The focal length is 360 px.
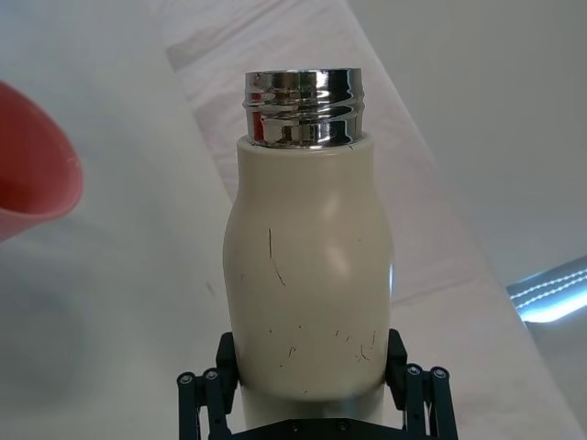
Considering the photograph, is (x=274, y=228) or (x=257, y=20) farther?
(x=257, y=20)

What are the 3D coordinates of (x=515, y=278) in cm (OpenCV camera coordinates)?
(44.2, 10.6, 72.3)

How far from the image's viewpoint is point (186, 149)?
0.510 metres

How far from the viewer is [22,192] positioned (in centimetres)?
17.2

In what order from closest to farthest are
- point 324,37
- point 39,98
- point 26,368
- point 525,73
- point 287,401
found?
point 287,401 < point 26,368 < point 39,98 < point 324,37 < point 525,73

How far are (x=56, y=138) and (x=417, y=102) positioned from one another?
66.7 cm

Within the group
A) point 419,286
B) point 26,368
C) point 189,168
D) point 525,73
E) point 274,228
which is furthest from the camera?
point 525,73

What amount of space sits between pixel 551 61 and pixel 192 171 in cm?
65.4

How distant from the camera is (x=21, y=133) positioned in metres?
0.164

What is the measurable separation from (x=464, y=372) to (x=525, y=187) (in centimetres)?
39.1

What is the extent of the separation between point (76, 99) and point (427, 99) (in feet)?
1.963

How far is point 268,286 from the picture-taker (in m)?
0.128

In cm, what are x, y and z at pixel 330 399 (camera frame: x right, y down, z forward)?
(1.3, 6.9, 14.3)

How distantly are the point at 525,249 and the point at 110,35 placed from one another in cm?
79.5

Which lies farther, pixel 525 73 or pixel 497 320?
pixel 525 73

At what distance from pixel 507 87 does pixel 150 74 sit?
619mm

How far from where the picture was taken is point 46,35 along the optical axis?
339 millimetres

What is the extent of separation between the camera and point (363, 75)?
0.587 metres

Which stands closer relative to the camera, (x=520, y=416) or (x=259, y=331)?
(x=259, y=331)

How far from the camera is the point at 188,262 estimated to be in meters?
0.377

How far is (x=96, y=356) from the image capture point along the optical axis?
227 millimetres

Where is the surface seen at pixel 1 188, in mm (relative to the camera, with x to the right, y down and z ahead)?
(-143, -18, 173)

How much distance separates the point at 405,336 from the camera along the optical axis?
21.40 inches
